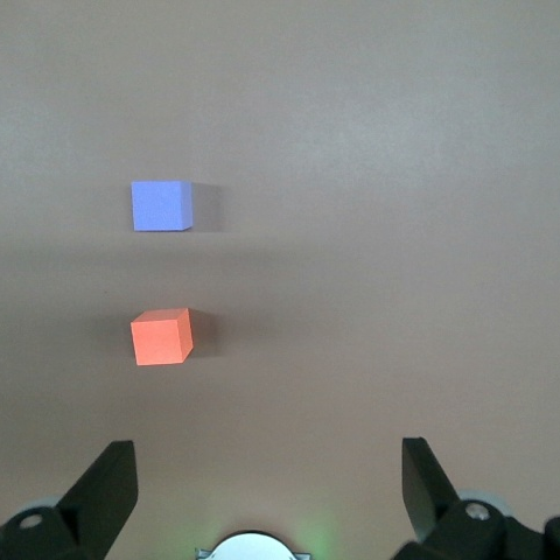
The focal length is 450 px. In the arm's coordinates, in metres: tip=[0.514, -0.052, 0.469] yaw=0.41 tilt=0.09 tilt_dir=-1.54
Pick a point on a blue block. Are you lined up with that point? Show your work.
Blue block: pixel (162, 203)
Where the gripper would land: (299, 257)
Offset right in the picture ~ -0.165 m
Offset up in the picture ~ 0.078 m
Picture right, in the arm's axes = (cos(yaw), sin(yaw)) = (cos(0.41), sin(0.41)) = (0.917, 0.399)
Picture up, in the arm's axes = (-sin(yaw), cos(yaw)) = (-0.399, 0.917)
Move = offset right * picture right + offset up * picture up = -0.165 * (0.917, 0.399) + 0.078 * (-0.399, 0.917) = (-0.182, 0.006) m
Target = tip + move = (0.514, -0.052) + (-0.182, 0.006) = (0.332, -0.046) m
Distance to move = sqrt((-0.182)**2 + 0.006**2) = 0.182 m
Lined up (within 0.02 m)? 0.182 >= 0.02, so no
